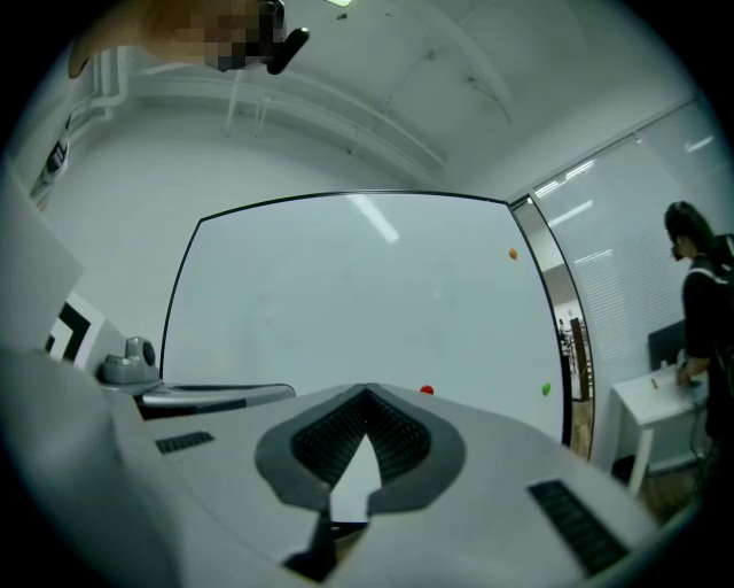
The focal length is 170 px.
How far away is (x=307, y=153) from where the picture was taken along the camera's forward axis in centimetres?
136.0

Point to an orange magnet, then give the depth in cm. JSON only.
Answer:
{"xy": [513, 255], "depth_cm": 43.6}

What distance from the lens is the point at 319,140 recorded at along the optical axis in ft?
4.924

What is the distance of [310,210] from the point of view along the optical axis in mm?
473

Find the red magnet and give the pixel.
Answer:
(428, 391)

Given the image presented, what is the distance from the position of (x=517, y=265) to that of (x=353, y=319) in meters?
0.508

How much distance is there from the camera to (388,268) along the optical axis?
410 millimetres

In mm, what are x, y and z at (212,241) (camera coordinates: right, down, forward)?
(-505, -174, 436)

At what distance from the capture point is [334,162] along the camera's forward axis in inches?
60.09

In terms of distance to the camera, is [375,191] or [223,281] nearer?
[223,281]

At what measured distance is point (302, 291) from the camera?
0.385 metres

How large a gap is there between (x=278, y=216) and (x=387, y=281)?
388mm

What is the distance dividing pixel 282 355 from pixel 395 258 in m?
0.340

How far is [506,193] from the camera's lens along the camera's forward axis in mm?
1276

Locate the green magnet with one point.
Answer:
(547,388)

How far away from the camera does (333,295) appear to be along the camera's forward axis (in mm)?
383

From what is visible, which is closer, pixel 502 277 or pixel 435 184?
pixel 502 277

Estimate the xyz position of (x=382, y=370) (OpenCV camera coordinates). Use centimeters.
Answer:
(2.8, 15.1, 33.1)

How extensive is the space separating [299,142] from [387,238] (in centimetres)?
180.2

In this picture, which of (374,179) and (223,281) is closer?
(223,281)
